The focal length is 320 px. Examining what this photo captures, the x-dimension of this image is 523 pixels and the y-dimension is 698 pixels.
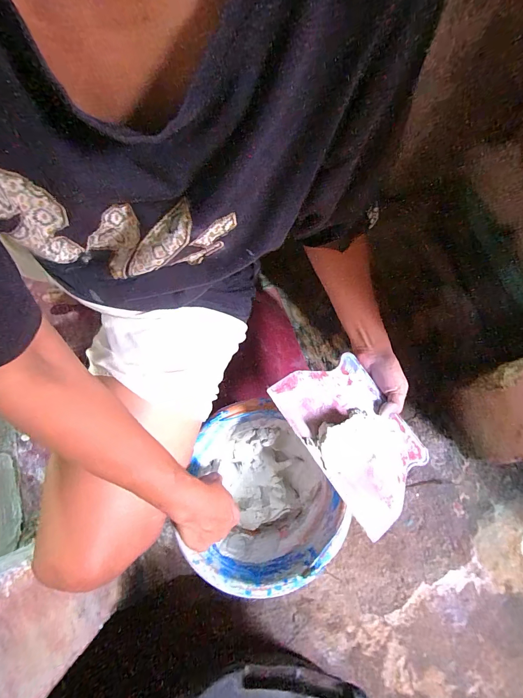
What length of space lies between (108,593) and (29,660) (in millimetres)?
164

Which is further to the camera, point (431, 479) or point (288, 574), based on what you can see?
point (431, 479)

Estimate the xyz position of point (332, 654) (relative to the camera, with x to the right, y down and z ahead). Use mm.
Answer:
(121, 522, 553)

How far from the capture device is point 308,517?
51.0 centimetres

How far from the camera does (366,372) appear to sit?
0.463 m

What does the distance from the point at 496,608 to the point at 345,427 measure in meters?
0.541

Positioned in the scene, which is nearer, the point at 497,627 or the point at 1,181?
the point at 1,181

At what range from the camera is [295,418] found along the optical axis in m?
0.410

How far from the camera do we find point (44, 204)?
0.770ft

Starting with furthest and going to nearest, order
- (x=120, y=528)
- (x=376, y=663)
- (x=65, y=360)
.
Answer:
(x=376, y=663) > (x=120, y=528) > (x=65, y=360)

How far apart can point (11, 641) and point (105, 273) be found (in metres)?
0.350

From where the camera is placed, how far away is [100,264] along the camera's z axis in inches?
13.94

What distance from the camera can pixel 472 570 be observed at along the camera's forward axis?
60.3 cm

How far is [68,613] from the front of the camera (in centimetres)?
35.6

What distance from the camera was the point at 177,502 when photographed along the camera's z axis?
350 millimetres

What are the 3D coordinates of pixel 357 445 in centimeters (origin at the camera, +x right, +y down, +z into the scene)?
(11.7, 11.8, 39.7)

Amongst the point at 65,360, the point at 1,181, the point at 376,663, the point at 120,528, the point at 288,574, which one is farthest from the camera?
the point at 376,663

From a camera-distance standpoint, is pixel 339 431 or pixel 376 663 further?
pixel 376 663

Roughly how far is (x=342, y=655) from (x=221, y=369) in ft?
1.773

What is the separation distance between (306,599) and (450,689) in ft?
0.933

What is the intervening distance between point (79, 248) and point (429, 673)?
0.837 metres

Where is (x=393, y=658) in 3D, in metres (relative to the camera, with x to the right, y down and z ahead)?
(0.229, 0.535, 0.559)

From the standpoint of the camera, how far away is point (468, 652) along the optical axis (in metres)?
0.575
